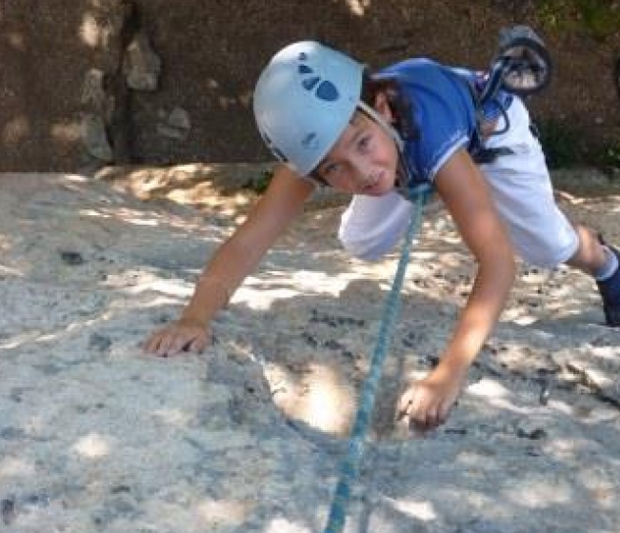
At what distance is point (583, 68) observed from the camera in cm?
704

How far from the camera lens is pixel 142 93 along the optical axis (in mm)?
7180

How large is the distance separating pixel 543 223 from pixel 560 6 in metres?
3.87

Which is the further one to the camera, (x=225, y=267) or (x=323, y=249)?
(x=323, y=249)

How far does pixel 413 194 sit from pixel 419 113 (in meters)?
0.18

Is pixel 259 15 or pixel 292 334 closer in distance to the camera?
pixel 292 334

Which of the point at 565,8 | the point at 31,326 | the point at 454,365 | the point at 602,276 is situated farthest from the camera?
the point at 565,8

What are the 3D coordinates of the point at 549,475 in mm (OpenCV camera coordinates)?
(410, 359, 2030)

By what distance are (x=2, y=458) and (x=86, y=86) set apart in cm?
517

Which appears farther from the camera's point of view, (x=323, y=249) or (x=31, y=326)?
(x=323, y=249)

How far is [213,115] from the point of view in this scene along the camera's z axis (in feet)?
23.6

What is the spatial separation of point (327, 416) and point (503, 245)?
0.49 metres

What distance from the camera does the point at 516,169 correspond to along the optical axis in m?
2.91

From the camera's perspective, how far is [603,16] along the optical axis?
6.53 meters

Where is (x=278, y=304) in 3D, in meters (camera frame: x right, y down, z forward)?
(-0.08, 0.09, 2.86)

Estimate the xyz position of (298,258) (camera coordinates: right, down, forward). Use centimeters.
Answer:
(-4, -3, 409)

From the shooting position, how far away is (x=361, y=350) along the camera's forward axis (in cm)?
261

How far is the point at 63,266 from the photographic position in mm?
3195

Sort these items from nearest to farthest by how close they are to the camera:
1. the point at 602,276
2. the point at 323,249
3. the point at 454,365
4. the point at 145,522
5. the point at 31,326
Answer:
1. the point at 145,522
2. the point at 454,365
3. the point at 31,326
4. the point at 602,276
5. the point at 323,249

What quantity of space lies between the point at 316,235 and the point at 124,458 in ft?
10.4

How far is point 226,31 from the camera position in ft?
23.3

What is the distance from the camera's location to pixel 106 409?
2132 mm

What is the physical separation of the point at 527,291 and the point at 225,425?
188 centimetres
